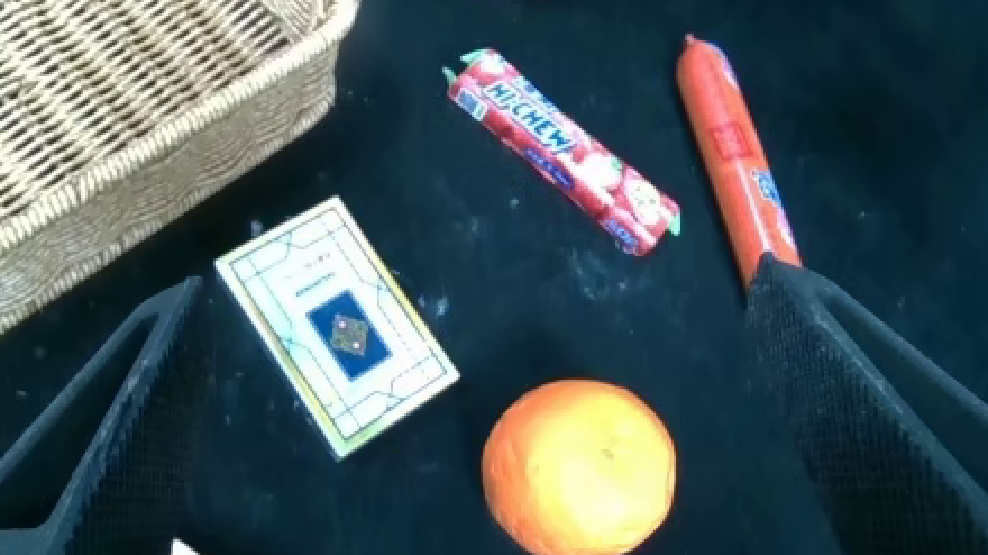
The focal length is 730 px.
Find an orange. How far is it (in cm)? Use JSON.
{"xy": [578, 463], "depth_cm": 25.2}
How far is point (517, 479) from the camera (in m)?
0.263
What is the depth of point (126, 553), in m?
0.085
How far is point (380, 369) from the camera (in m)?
0.297
